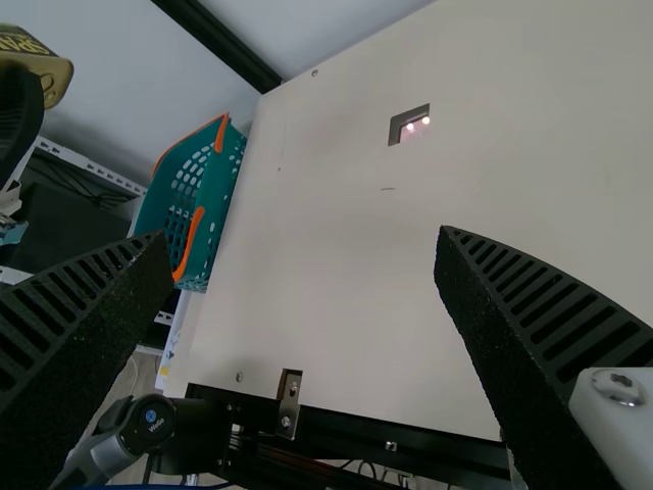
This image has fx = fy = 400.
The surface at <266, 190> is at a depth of 73.2 cm.
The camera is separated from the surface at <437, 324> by 42.3 cm.
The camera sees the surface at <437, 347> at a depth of 41.3 cm.
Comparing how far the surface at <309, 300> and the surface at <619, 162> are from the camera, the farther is the surface at <309, 300>.
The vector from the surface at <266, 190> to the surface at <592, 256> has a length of 52.5 cm.
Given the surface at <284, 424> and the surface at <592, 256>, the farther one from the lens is the surface at <284, 424>.
